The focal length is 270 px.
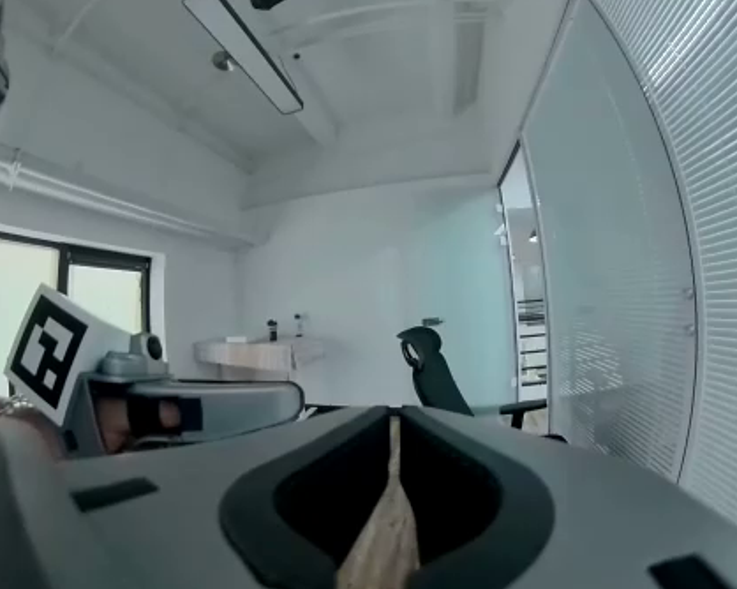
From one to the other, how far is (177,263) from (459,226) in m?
3.13

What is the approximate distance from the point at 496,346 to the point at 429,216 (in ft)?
5.19

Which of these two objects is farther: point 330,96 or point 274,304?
point 274,304

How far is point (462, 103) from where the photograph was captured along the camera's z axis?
2.67 meters

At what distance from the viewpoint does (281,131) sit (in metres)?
3.04

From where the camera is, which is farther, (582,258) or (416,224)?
(416,224)

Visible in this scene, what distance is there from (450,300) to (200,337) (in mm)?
2881

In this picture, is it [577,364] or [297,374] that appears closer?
[577,364]

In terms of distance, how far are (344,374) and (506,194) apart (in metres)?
2.72

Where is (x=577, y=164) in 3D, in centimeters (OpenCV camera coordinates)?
(96.4, -60.3, 92.4)

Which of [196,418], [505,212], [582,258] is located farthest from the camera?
[505,212]

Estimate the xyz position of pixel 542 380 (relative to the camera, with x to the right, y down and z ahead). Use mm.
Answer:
(1912, 994, 2529)

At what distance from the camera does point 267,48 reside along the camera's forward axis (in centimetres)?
161.7

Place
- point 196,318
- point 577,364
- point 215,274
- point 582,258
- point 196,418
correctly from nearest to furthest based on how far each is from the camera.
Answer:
point 196,418
point 582,258
point 577,364
point 196,318
point 215,274

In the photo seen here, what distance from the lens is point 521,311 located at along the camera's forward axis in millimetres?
2560

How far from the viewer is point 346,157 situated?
3.14m

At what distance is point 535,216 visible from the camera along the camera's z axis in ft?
5.10

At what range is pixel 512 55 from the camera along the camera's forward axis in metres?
1.25

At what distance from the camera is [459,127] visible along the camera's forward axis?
2743 mm

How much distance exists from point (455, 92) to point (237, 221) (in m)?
3.26

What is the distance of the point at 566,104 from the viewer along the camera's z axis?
34.33 inches

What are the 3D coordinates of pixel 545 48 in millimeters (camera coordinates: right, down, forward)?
(867, -1256, 840)

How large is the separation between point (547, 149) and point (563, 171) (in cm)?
24.6
